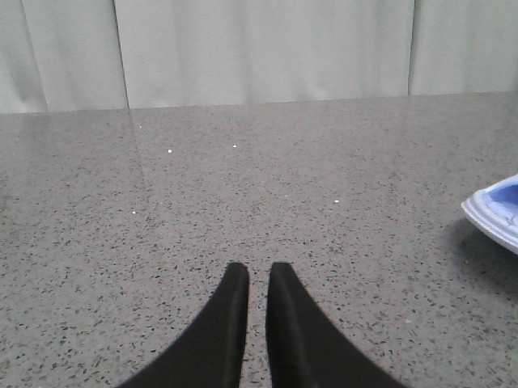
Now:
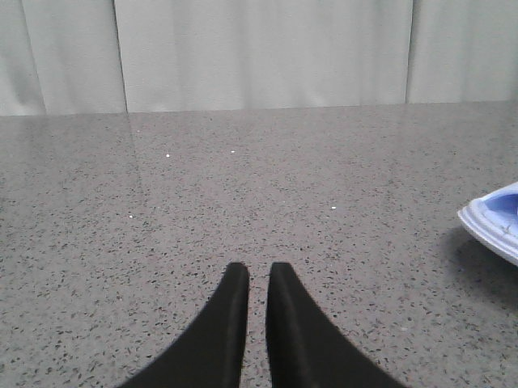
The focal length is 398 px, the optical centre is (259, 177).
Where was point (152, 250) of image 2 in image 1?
[155, 245]
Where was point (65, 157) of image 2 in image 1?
[68, 154]
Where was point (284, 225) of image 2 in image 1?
[287, 219]
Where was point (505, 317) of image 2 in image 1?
[510, 308]
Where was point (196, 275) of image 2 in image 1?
[199, 270]
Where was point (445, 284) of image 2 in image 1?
[449, 276]
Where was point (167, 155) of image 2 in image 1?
[169, 150]
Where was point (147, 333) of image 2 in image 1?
[151, 328]
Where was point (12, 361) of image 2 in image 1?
[17, 357]
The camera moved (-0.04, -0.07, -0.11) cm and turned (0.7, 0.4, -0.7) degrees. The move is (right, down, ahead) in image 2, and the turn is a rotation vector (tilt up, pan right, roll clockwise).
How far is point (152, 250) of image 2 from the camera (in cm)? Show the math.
In image 1: (155, 245)
Lens distortion: small
Without the rotation = (155, 245) rotated by (-0.7, -0.4, 0.7) degrees = (151, 249)
Shift in x = 151 - 152 = -1 px, too small to triangulate
Depth: about 28.0 cm
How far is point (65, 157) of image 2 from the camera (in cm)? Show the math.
In image 1: (68, 154)
Lens distortion: small
Without the rotation = (68, 154) rotated by (-0.7, -0.4, 0.7) degrees = (65, 156)
Shift in y = 156 - 157 = -1 px, too small to triangulate
Depth: about 44.9 cm
